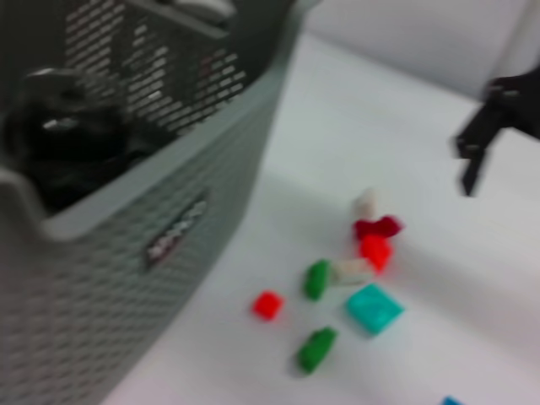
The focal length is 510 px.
Operator: Does hugging the right side of the frame give more or less clearance from the grey-green storage bin seen at (98, 273) than hugging the left side?
Robot: More
Operator: Seen through the back of a slide of this image, which side holds the grey-green storage bin seen at (98, 273), left or right?
Robot: Right
